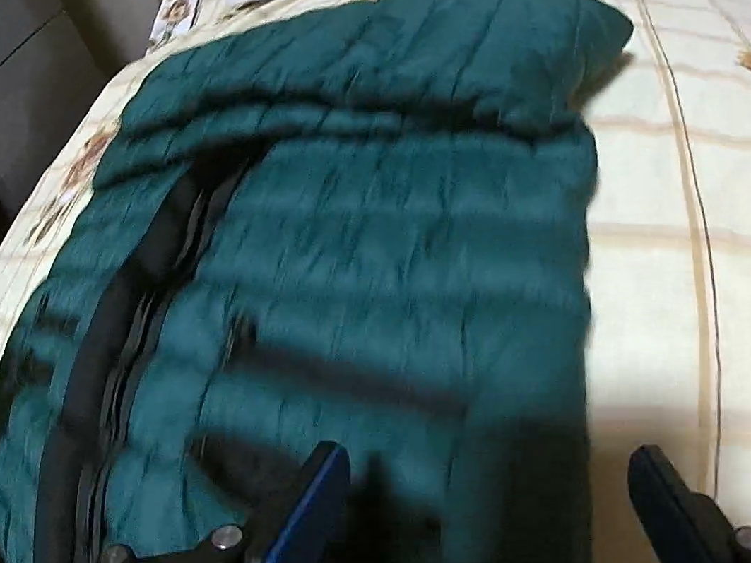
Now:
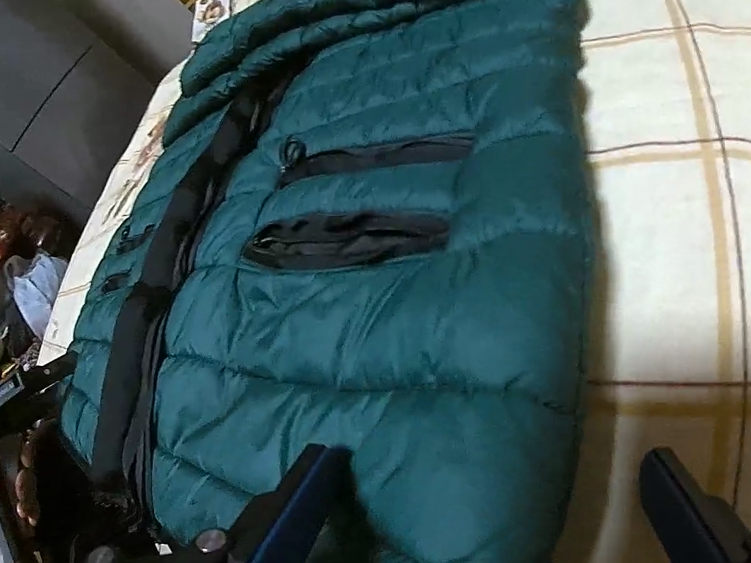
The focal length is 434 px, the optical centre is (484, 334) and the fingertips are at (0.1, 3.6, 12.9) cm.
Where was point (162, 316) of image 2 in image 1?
[95, 478]
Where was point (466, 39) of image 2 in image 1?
[463, 211]
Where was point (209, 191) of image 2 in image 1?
[139, 318]
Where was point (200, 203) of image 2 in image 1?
[129, 329]
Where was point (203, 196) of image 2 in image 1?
[132, 321]
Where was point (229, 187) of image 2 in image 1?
[164, 333]
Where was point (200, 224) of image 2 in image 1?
[131, 369]
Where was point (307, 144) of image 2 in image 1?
[259, 320]
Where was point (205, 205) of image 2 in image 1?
[135, 337]
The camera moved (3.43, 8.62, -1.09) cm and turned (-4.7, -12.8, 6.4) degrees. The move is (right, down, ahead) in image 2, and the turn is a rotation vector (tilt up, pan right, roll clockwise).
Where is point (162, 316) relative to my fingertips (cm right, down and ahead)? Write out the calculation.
Match in image 1: (95, 478)
Lens distortion: too large to triangulate
Estimated depth ~ 19.3 cm
Right of the camera ~ -18.0 cm
Down from the camera ~ -1.0 cm
Offset = (right, down, depth) - fingertips = (-18.0, -1.0, 19.3) - (0.1, 3.6, 12.9) = (-18.1, -4.6, 6.4) cm
Would the fingertips close on that exact spot? no
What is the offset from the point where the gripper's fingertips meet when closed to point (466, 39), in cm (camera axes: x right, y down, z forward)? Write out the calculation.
Match in image 1: (463, 211)
Lens distortion: too large to triangulate
Estimated depth ~ 19.3 cm
Right of the camera ~ -1.0 cm
Down from the camera ~ -15.7 cm
Offset = (right, down, depth) - fingertips = (-1.0, -15.7, 19.3) - (0.1, 3.6, 12.9) = (-1.1, -19.3, 6.4) cm
Would the fingertips close on that exact spot? no
